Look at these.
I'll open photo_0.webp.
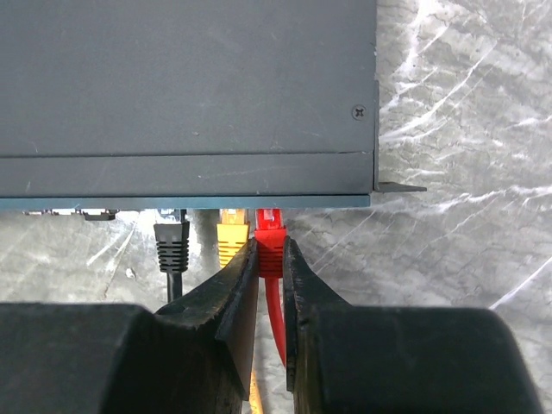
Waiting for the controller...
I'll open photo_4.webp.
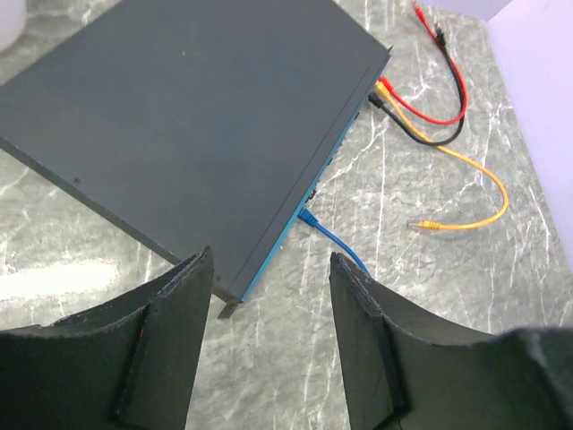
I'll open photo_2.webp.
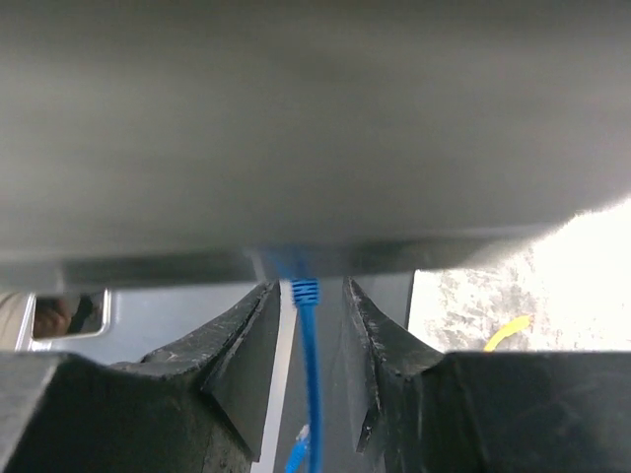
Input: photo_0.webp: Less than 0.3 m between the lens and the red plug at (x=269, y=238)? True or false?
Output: true
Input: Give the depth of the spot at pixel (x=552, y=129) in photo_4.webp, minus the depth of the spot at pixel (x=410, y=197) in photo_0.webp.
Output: 0.516 m
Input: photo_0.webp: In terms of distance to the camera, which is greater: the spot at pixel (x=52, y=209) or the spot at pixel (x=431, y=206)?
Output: the spot at pixel (x=431, y=206)
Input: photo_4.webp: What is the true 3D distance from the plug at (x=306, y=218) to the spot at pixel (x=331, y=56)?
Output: 0.233 m
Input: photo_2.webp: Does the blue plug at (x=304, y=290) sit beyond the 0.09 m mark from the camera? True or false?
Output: true
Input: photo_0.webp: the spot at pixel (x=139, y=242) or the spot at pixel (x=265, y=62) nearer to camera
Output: the spot at pixel (x=265, y=62)
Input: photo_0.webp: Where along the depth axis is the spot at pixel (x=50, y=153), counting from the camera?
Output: 0.130 m
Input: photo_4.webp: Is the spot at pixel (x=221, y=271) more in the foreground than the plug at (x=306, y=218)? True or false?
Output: true
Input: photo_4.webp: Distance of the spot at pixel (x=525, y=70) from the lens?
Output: 0.726 m
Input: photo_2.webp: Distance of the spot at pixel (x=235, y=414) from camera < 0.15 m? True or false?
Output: true
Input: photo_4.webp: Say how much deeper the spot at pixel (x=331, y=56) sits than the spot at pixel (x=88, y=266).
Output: 0.150 m
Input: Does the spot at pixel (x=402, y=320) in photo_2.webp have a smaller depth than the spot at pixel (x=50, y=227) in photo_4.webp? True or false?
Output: false
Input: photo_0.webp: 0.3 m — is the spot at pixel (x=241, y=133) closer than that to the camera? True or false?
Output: true
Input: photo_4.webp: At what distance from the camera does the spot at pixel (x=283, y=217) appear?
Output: 0.385 m
